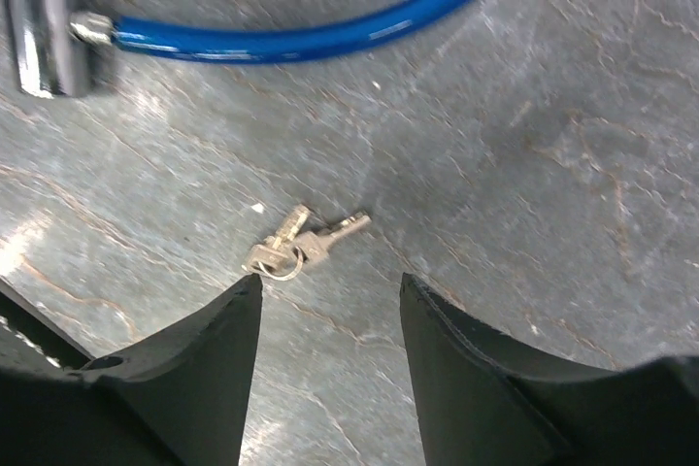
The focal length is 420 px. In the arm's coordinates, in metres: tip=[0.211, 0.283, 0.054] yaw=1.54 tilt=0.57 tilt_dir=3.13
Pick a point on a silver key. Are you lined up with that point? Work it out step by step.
Silver key: pixel (314, 243)
Going straight down, the gripper lands at: (332, 241)
Error right in the picture: about -0.009 m
Error up in the picture: about -0.001 m
Picture right, in the arm's axes = (cos(yaw), sin(yaw)) = (cos(1.54), sin(1.54)) = (0.031, 1.000)
Picture up, in the arm's axes = (-sin(yaw), cos(yaw)) = (-1.000, 0.031)
Move = error right * picture right + error up * picture up = -0.009 * (0.031, 1.000) + (-0.001) * (-1.000, 0.031) = (0.001, -0.009) m
Target = tip + move = (0.211, 0.283) + (0.001, -0.009) = (0.212, 0.274) m
Length of the move = sqrt(0.001^2 + (-0.009)^2) = 0.009 m
Lined up (within 0.02 m)? 0.009 < 0.02, so yes
